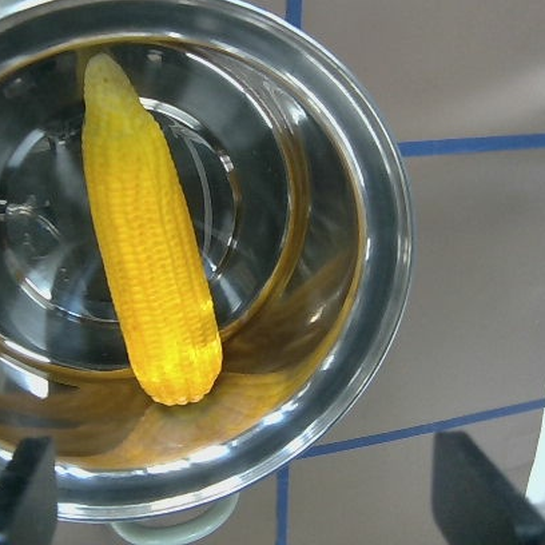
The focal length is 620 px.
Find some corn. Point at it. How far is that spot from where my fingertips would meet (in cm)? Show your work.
Where the fingertips would meet: at (238, 448), depth ≈ 16.0 cm
Corn: at (140, 217), depth ≈ 28.5 cm
Forward = object depth - fingertip depth = 28.5 - 16.0 = 12.5 cm
Right of the fingertips ≈ -3.6 cm
Down from the fingertips ≈ -6.1 cm
Straight-line distance = √(forward² + right² + down²) = √(12.5² + (-3.6)² + (-6.1)²) = 14.4 cm
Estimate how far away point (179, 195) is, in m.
0.296
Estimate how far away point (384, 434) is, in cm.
49.2
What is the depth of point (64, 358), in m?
0.336
